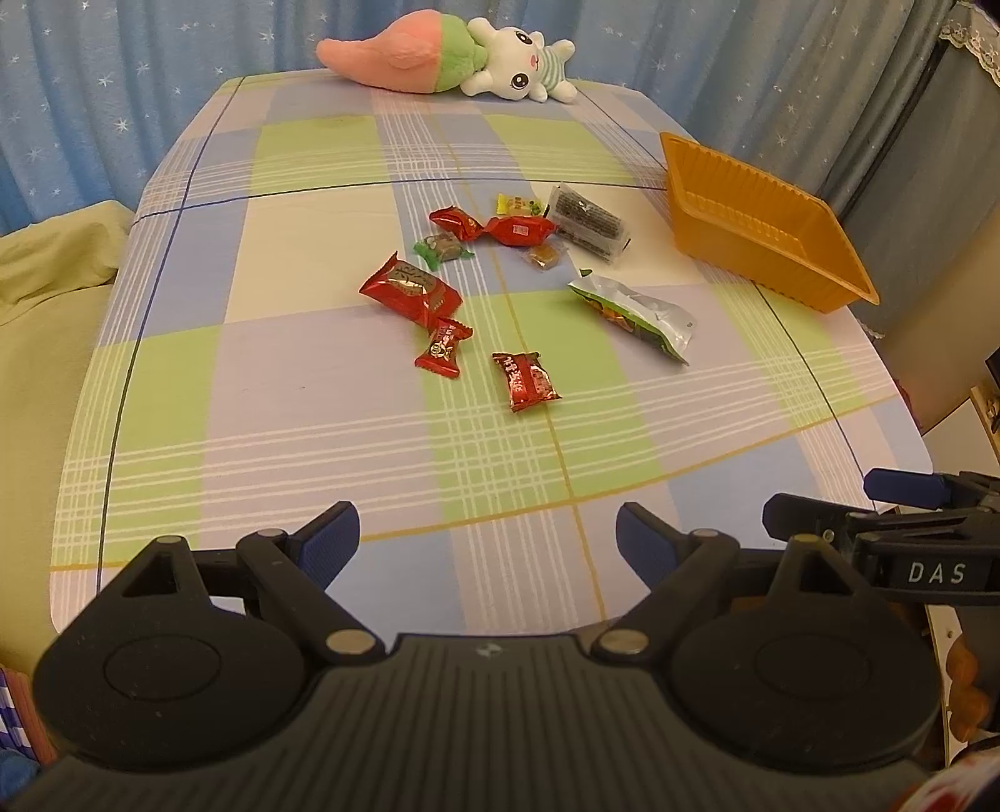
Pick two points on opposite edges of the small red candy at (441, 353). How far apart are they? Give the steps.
Physical span ≈ 3.9 cm
Edge pixels: (435, 373), (453, 319)
Span in the image = √((453 − 435)² + (373 − 319)²) = 57 px
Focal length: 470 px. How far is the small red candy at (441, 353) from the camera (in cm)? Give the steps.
Depth = focal length × physical span / span in the image = 470 × 3.9 / 57 = 32.2 cm
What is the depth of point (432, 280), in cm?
32.8
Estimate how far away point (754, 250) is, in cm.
40.0
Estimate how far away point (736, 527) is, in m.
0.285
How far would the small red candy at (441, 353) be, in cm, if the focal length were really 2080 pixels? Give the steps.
Depth = focal length × physical span / span in the image = 2080 × 3.9 / 57 = 142.3 cm
